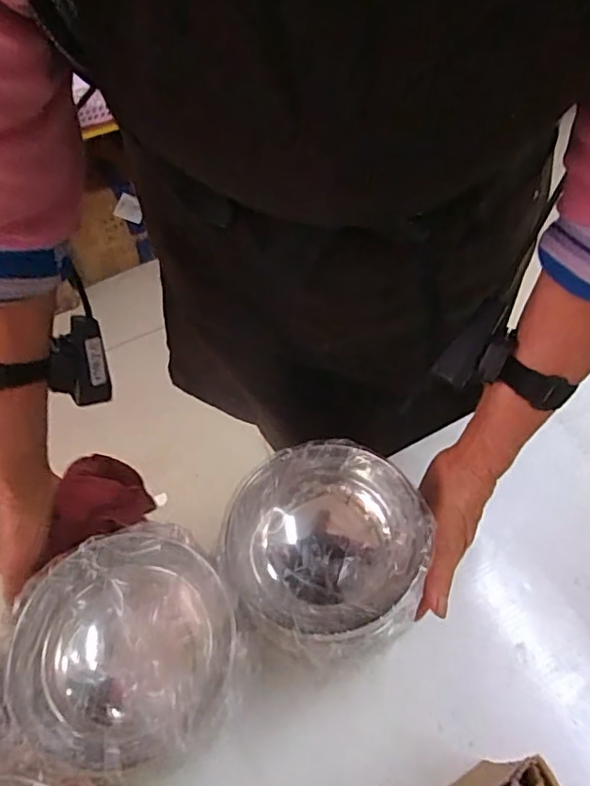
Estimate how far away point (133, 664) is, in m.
0.380
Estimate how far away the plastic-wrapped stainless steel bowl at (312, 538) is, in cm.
45.2
